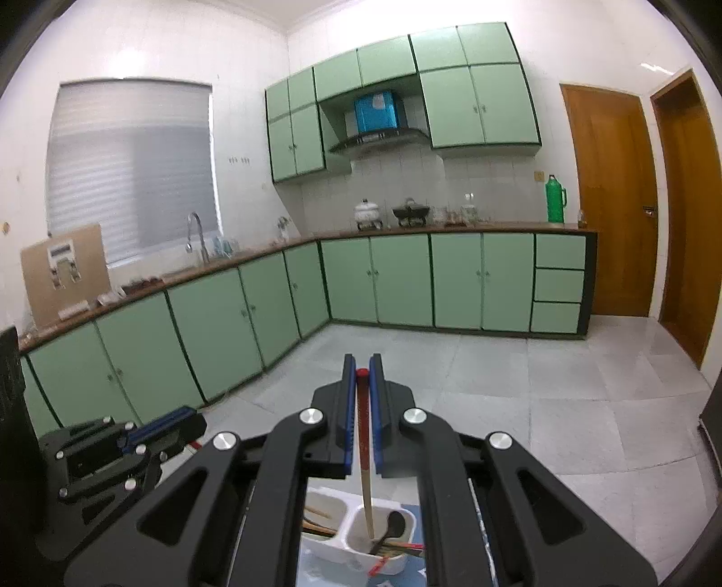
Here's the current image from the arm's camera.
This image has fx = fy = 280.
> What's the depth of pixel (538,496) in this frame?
5 centimetres
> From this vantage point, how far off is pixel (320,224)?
286 centimetres
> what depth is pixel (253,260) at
167 centimetres
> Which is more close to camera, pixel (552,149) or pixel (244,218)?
pixel (552,149)
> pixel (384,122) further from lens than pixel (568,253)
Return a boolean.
true
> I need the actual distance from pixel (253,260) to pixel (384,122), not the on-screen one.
149 centimetres
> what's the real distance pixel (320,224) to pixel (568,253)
234 centimetres
